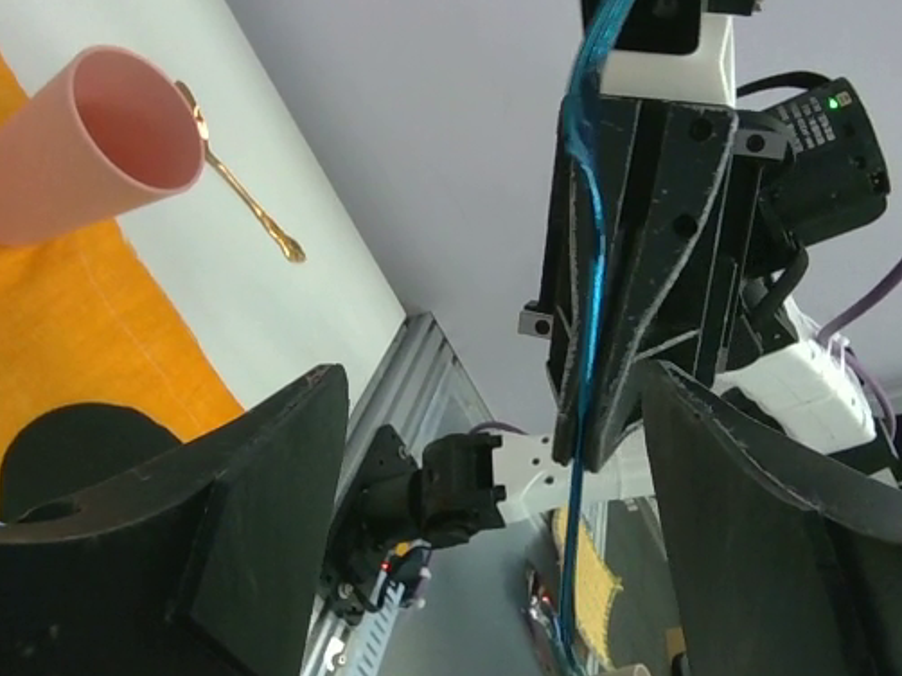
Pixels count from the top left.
[request] Which of the cloth at (x=20, y=333) and the cup at (x=79, y=177) is closer to the fingertips?
[reply] The cup.
